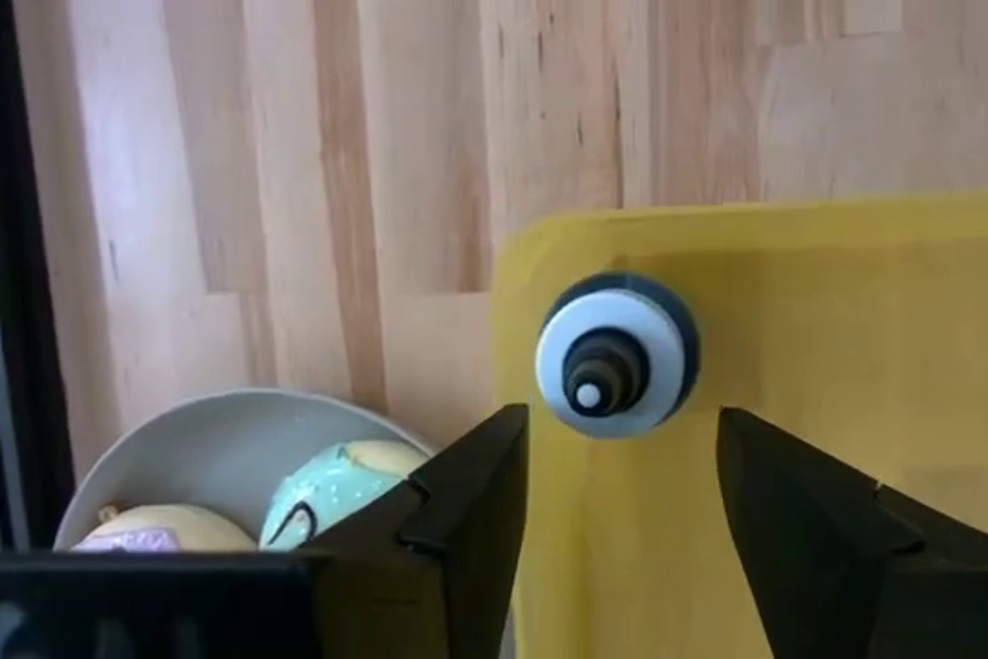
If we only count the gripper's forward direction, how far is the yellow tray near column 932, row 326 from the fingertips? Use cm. About 7.9 cm.
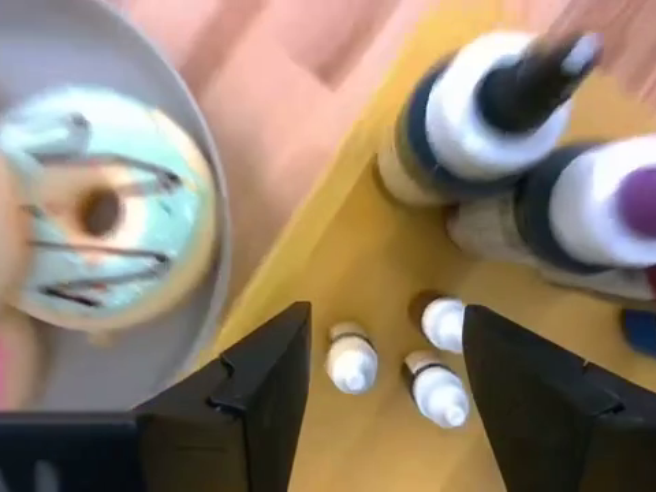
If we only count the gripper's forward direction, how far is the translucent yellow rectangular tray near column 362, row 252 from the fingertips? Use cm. About 7.6 cm.
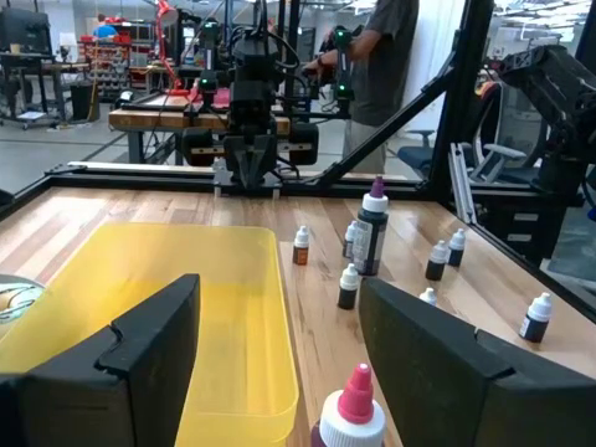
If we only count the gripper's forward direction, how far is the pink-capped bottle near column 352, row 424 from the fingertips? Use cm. About 4.2 cm.
